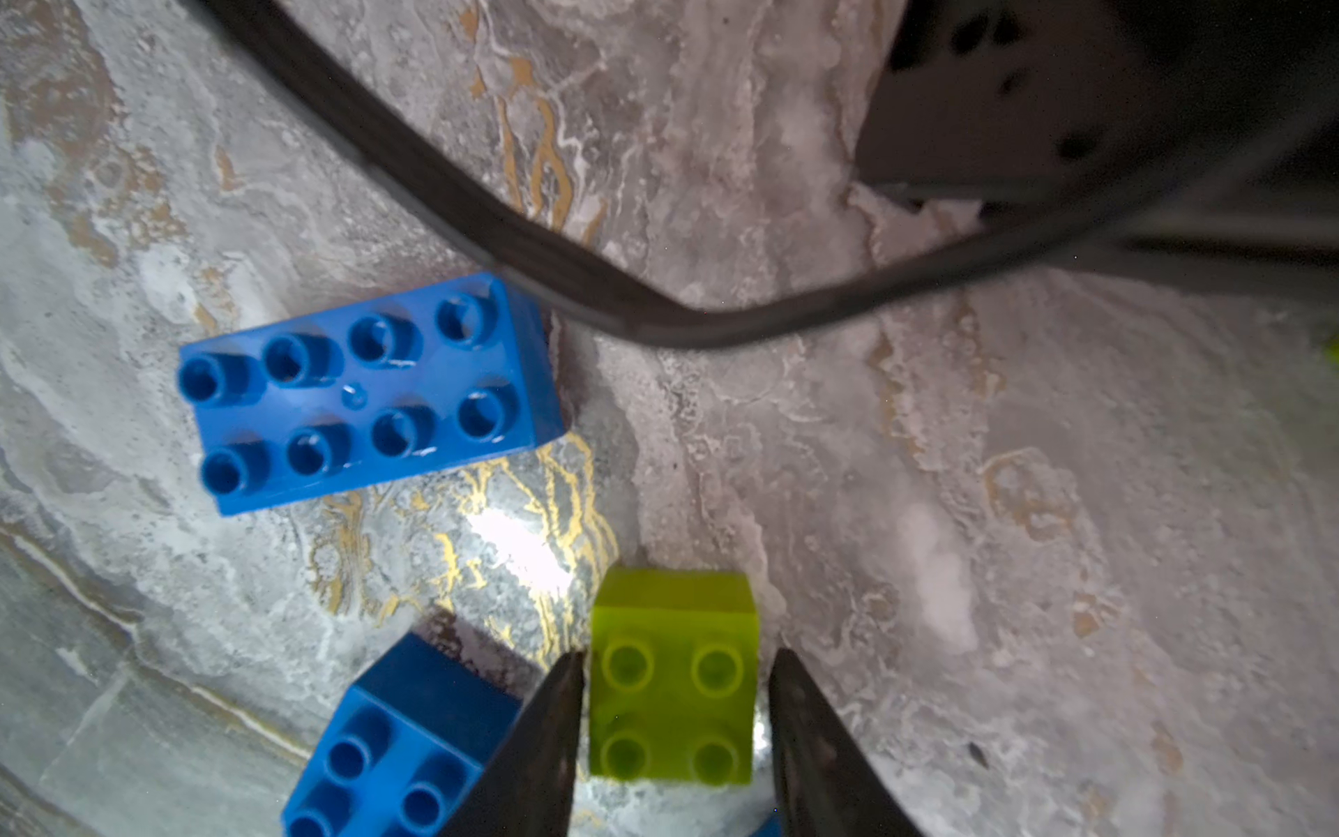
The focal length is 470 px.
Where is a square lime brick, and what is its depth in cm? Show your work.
Position in the image: (671, 623)
Opposite edges: (591, 672), (756, 680)
Size in the image = √((756 - 591)² + (680 - 672)²) = 165 px
Real size ≈ 2.9 cm
Depth = focal length · real size / size in the image = 470 · 2.9 / 165 = 8.3 cm
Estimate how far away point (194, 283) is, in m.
0.107
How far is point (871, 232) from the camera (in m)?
0.101
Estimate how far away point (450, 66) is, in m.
0.102
